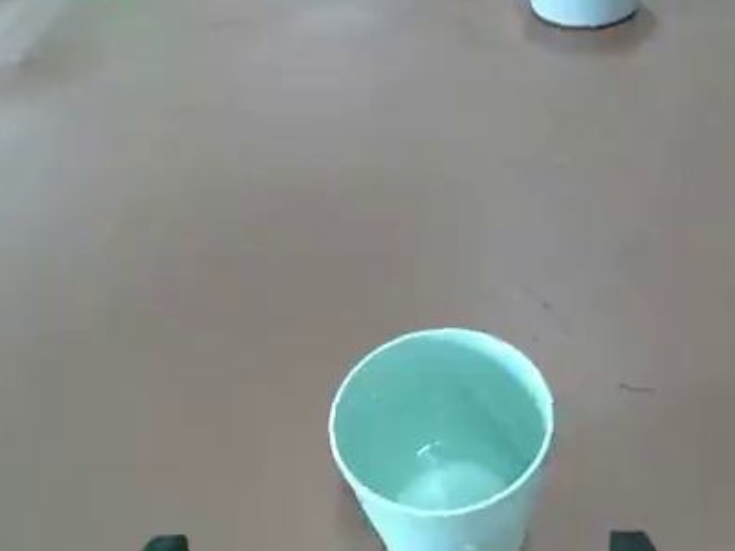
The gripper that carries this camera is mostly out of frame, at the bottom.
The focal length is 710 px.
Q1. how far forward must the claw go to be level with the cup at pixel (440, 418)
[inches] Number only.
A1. 5.6

